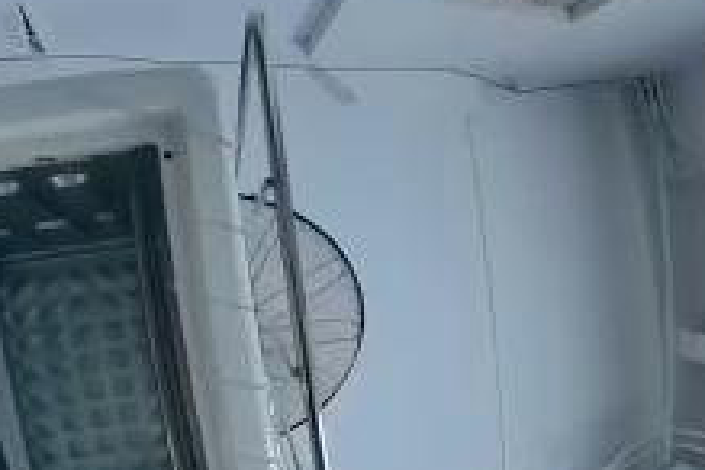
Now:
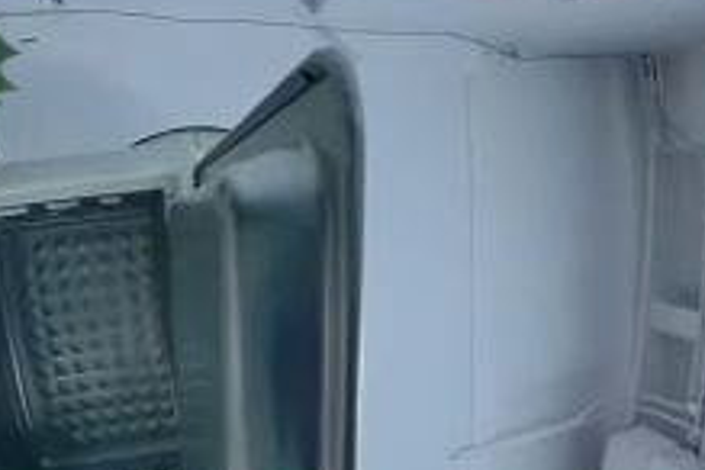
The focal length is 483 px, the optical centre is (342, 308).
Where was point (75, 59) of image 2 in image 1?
hidden
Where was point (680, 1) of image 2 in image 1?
[682, 14]
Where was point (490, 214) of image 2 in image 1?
[505, 254]
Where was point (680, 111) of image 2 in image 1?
[686, 132]
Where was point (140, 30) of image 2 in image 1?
hidden
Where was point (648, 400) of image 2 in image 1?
[685, 435]
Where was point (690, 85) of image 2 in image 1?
[693, 105]
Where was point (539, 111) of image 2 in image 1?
[544, 143]
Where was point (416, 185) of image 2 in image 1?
[427, 228]
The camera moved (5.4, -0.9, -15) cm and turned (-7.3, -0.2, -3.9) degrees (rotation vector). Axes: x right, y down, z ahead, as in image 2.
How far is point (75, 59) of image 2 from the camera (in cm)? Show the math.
Same point in image 1: hidden, so can't triangulate
Depth ≈ 132.0 cm
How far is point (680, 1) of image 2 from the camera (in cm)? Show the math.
Same point in image 1: (682, 14)
Lens distortion: too large to triangulate
Depth ≈ 129.5 cm
